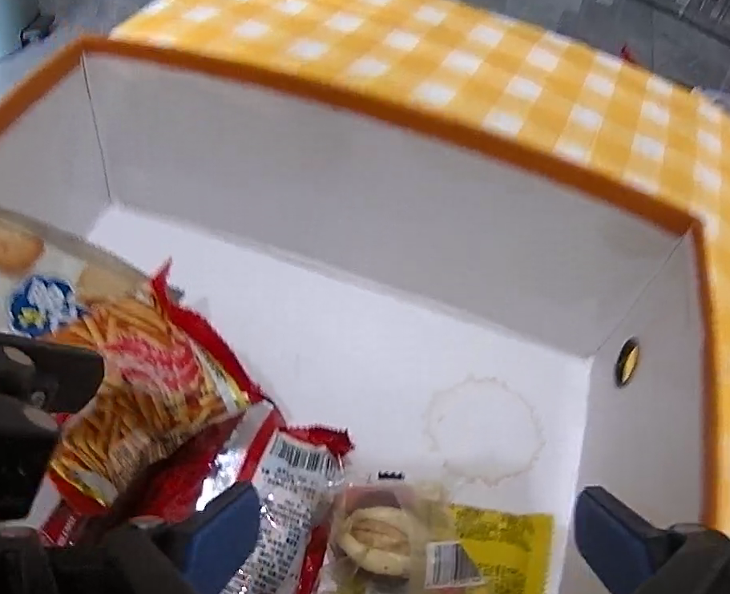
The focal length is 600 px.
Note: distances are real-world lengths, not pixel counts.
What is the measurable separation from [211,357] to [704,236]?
19.5 centimetres

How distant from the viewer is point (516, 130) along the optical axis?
421 mm

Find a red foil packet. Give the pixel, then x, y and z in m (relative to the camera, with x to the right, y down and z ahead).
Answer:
(276, 500), at (-0.034, 0.076, 0.216)

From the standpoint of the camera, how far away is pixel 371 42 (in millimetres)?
471

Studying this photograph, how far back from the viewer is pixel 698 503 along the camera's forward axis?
0.151 m

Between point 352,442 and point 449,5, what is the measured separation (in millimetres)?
463

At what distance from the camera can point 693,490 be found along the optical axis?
157 millimetres

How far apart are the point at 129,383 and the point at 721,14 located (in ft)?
8.550

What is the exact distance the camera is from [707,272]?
200 mm

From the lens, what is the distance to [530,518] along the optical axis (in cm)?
23.8

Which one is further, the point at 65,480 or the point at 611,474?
the point at 611,474

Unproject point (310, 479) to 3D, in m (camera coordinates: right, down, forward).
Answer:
(-0.022, 0.071, 0.228)

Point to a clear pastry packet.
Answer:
(381, 533)

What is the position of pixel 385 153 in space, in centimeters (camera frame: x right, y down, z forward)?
(0.8, -6.0, 24.8)

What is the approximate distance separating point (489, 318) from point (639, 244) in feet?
0.303

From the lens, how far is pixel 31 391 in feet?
0.365

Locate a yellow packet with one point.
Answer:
(498, 578)

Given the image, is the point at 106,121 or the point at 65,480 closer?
the point at 65,480

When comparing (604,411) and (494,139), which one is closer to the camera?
(494,139)

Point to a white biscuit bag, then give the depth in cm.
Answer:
[22, 260], 22.1 cm

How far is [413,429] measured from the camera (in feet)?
0.890
